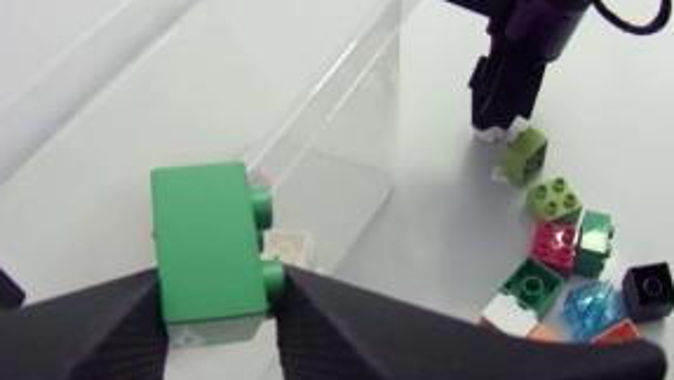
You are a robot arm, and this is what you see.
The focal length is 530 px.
Let me know the depth of the green brick near (207,233). Answer in cm. Leave out the unit.
Answer: 10.1
Quick sanity check: the spot at (153,24) more than 50cm out from the camera? Answer yes or no.
Answer: No
What's the range from the camera to the spot at (275,364)? Answer in cm. Leave out the unit.
Answer: 33.4
What's nearer the camera in this picture, the spot at (297,141) or the spot at (149,310)?
Answer: spot at (149,310)
The spot at (62,303) and the spot at (66,177): which one is nearer to the camera?
Answer: spot at (62,303)
